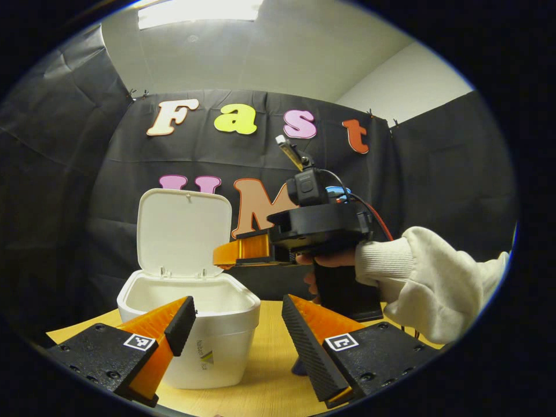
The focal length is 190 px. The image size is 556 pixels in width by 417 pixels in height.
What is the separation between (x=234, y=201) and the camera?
0.760 metres

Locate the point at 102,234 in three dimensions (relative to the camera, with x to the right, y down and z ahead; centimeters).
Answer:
(-86.4, 15.5, 59.2)

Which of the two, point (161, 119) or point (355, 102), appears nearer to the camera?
point (161, 119)

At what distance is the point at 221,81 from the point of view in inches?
70.87

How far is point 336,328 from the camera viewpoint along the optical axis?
8.4 centimetres

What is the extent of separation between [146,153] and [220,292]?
82.7 centimetres

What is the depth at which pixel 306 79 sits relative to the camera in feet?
5.981

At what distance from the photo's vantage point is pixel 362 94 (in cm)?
159.2

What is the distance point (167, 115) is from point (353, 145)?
1.057 m

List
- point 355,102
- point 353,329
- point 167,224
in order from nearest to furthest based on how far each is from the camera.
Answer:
point 353,329 < point 167,224 < point 355,102

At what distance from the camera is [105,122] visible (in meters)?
0.532

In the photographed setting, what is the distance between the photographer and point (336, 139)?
924mm

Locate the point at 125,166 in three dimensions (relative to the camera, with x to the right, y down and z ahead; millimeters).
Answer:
(-750, -251, 667)

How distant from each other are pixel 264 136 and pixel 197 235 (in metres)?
0.720

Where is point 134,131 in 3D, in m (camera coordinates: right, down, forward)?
(-0.756, -0.500, 0.691)

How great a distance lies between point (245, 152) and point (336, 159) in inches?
18.44

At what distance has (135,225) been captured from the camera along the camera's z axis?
66.4 cm

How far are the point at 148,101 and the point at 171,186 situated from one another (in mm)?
726

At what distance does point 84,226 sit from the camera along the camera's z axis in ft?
1.785

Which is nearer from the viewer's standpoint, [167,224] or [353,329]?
[353,329]

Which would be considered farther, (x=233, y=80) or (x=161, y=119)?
(x=233, y=80)

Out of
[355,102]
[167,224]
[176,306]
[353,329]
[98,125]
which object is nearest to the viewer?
[353,329]

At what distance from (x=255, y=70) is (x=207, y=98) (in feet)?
4.957
